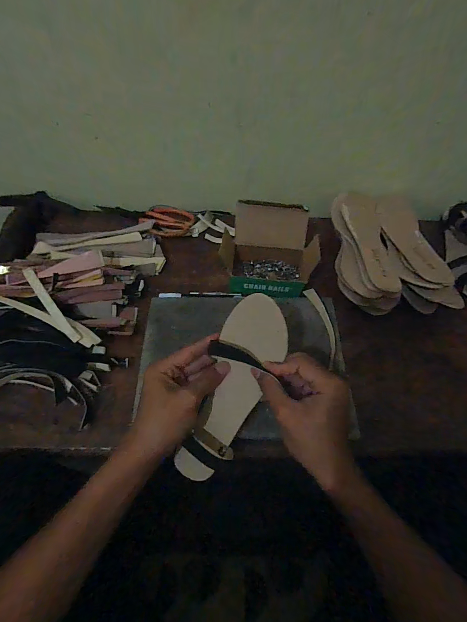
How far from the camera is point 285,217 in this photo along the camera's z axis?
1.674 ft

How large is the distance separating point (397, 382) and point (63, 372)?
47.6cm

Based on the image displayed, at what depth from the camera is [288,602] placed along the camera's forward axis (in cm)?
46.0

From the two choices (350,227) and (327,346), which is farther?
(350,227)

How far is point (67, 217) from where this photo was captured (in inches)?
23.45

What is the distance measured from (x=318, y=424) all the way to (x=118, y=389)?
0.282m

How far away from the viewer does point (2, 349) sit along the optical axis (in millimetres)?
419

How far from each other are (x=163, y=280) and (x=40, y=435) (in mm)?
286

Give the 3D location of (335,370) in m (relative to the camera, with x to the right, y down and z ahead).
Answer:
(0.147, 0.086, 0.439)

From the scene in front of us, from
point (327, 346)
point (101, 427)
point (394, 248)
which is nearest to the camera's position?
point (101, 427)

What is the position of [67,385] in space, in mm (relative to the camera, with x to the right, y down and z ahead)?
(-227, 101, 414)

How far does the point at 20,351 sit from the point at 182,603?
450mm

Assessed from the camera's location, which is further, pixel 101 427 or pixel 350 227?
pixel 350 227

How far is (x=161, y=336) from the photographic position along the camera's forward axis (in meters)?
0.462

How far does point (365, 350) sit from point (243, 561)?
1.319 feet

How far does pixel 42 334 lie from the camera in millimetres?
424

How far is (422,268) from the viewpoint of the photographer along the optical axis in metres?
0.477

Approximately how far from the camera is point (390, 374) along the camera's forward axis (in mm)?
455

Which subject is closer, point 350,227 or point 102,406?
point 102,406

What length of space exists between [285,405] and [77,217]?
1.761ft

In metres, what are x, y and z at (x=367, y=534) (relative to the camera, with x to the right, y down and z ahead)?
(0.132, 0.221, 0.296)

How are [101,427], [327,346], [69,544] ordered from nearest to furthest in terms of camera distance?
[69,544]
[101,427]
[327,346]

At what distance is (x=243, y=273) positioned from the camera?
1.728ft
